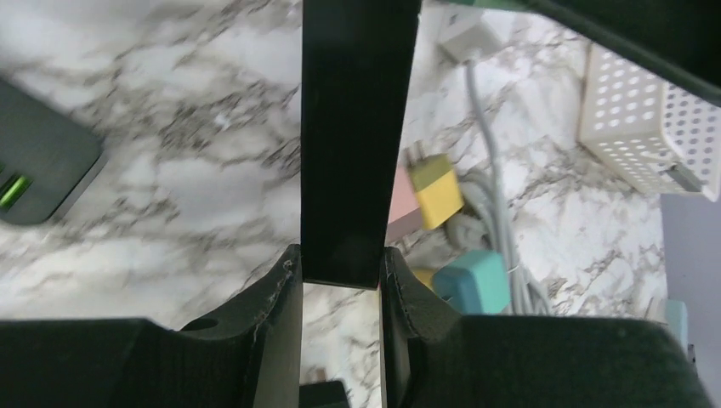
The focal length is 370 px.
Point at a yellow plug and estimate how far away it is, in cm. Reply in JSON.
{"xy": [431, 173], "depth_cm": 26.5}
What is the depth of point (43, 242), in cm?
16.7
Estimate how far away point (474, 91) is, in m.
0.311
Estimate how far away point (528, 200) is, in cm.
37.6
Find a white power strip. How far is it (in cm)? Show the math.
Position in the image: (476, 29)
Edge pixels: (440, 31), (509, 40)
Apparent size = √((509 - 440)² + (40 - 31)²) = 70 px
True size ≈ 5.6 cm
Distance from the camera = focal length × true size / apparent size = 370 × 5.6 / 70 = 29.6 cm
